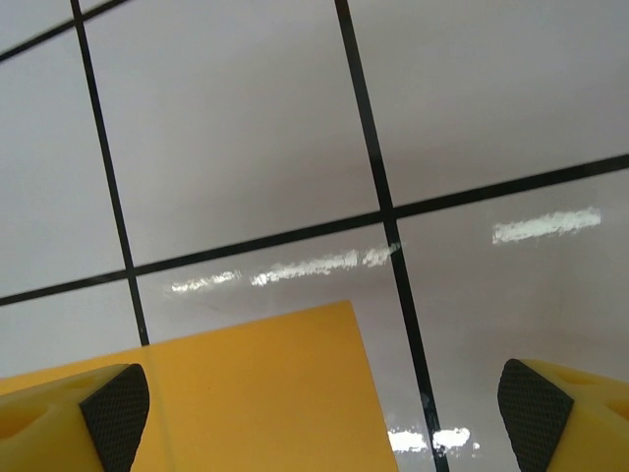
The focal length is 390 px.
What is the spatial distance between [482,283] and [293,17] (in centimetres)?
10.2

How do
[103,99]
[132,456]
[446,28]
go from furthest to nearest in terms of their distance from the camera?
[103,99], [446,28], [132,456]

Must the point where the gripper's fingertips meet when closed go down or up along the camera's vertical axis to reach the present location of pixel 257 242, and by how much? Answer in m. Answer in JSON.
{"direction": "up", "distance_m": 0.034}

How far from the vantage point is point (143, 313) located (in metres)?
0.147

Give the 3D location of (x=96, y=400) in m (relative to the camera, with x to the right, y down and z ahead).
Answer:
(-0.042, 0.031, 0.075)

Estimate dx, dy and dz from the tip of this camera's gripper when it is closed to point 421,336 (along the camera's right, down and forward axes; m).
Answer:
(0.030, -0.005, 0.025)

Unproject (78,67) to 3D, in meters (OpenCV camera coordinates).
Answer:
(-0.092, -0.068, 0.150)

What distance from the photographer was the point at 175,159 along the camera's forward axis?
0.140m

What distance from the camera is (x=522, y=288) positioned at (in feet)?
0.357

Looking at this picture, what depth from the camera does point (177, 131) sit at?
0.139 metres

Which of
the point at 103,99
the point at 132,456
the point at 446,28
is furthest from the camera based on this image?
the point at 103,99

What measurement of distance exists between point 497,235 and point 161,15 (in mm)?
136

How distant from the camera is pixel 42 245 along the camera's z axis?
0.528 ft

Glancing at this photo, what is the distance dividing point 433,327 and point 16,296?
17.3cm

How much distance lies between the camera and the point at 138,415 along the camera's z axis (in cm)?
9.1

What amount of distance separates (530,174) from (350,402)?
0.288ft

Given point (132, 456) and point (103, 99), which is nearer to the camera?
point (132, 456)

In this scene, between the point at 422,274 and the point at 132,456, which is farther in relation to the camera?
the point at 422,274

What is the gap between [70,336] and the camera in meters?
0.159

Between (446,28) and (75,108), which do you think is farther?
(75,108)

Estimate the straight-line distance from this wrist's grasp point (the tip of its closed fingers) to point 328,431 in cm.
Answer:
4.6

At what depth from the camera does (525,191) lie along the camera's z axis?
0.352ft

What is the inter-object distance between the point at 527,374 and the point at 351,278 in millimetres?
56

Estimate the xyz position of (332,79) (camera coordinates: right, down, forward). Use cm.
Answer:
(0.6, -5.1, 12.1)

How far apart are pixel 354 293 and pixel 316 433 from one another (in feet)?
0.163

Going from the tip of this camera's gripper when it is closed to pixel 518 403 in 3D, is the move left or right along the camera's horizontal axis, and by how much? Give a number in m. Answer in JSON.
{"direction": "right", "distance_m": 0.043}

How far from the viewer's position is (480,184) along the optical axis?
11.1cm
